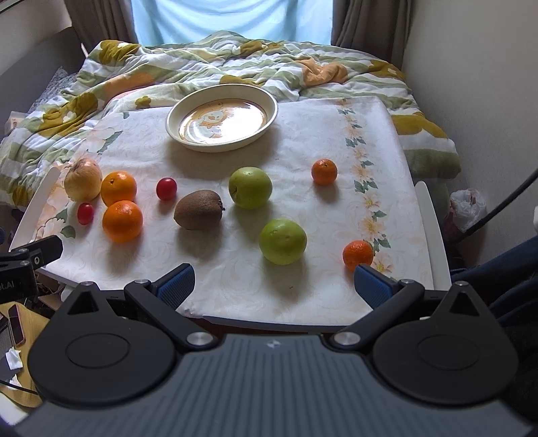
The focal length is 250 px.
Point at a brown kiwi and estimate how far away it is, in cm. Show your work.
Pixel: (198, 211)
Opposite edges: (199, 190), (199, 229)
Span in the image = 229 - 190 = 39 px
True span ≈ 4.7 cm
Distance = focal length × true span / span in the image = 250 × 4.7 / 39 = 30.1 cm
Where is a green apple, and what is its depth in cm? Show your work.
Pixel: (249, 185)
Opposite edges: (228, 188), (272, 188)
Span in the image = 272 - 228 = 44 px
True span ≈ 5.4 cm
Distance = focal length × true span / span in the image = 250 × 5.4 / 44 = 30.7 cm
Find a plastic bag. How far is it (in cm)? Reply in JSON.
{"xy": [467, 204], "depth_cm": 64.6}
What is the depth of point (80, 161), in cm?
31.0
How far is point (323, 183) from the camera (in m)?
0.342
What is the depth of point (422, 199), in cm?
30.8
